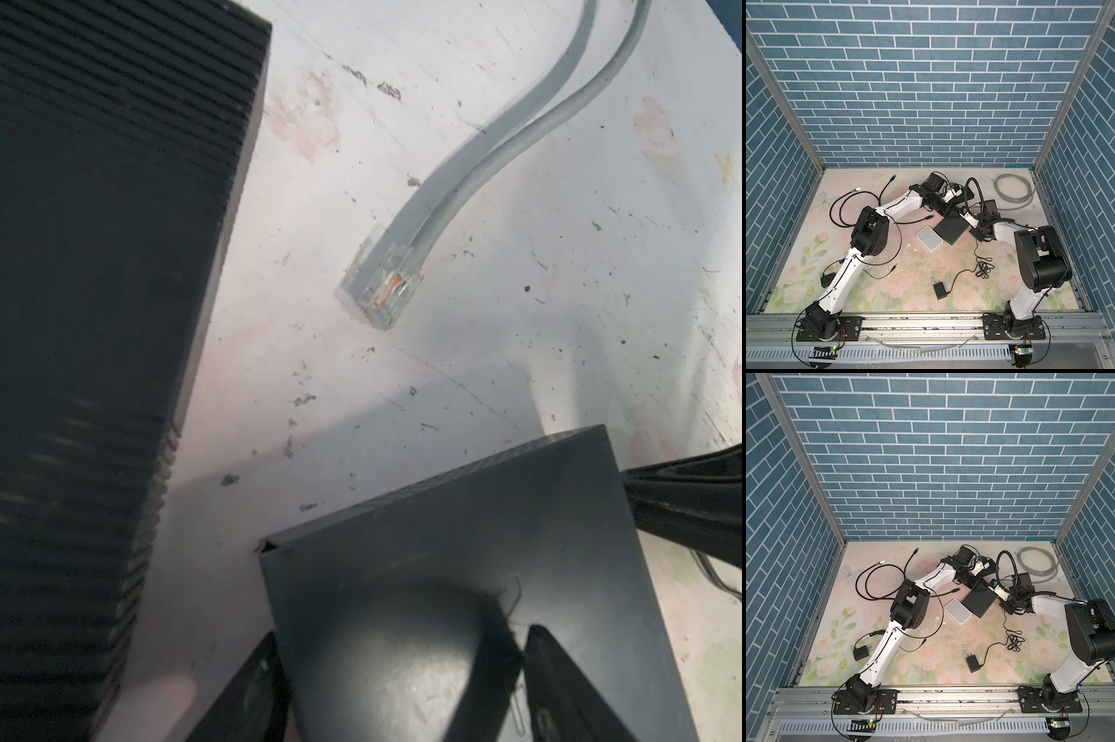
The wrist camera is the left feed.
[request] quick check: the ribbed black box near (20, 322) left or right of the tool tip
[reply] left
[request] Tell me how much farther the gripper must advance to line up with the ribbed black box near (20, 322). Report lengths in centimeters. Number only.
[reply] 0.8
